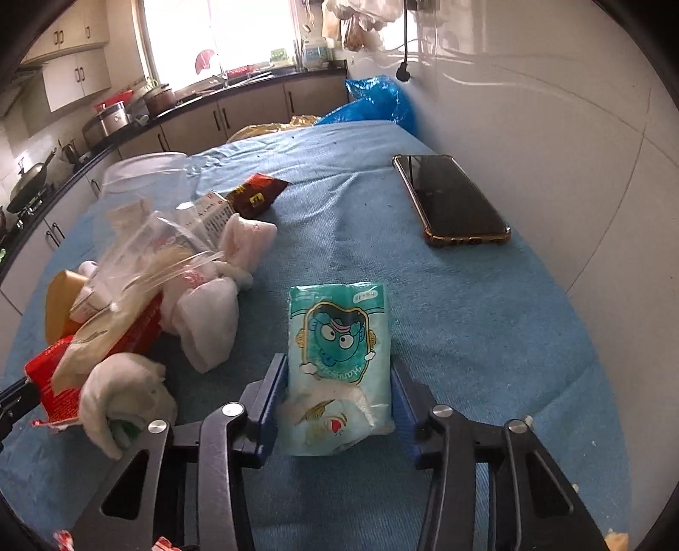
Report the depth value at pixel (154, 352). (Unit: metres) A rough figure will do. 0.15
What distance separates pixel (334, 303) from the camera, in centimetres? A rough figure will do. 12
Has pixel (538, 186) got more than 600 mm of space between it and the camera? no
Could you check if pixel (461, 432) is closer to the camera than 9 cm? yes
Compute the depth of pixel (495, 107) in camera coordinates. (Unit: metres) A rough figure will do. 0.27
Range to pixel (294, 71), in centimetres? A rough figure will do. 106
